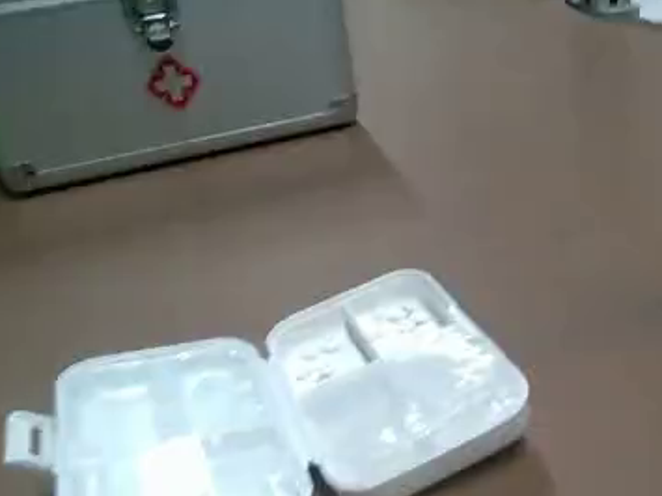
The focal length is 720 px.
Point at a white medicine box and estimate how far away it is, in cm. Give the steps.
Location: (179, 452)
Opposite edges: (55, 490), (509, 361)
Span in pixels = √((509 - 55)² + (490 - 361)²) = 472 px
True span ≈ 15.2 cm
Depth = focal length × true span / span in pixels = 720 × 15.2 / 472 = 23.2 cm
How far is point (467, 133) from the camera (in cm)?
50.8
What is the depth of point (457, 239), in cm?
38.5
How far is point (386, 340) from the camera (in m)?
0.290
